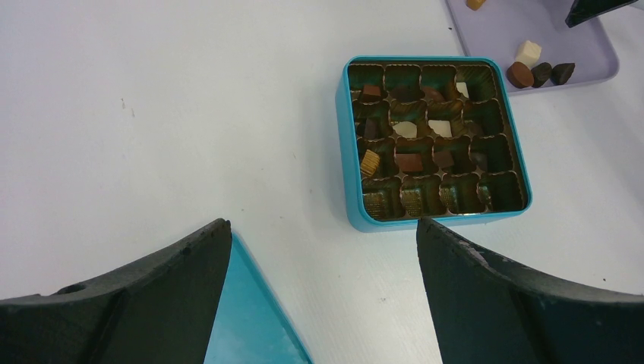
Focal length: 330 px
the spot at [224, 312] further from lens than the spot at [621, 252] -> No
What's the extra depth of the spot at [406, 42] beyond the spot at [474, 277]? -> 13.5 inches
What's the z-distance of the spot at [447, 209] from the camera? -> 13.6 inches
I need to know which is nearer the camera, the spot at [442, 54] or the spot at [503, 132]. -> The spot at [503, 132]
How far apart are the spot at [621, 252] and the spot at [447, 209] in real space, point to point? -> 9.5 inches
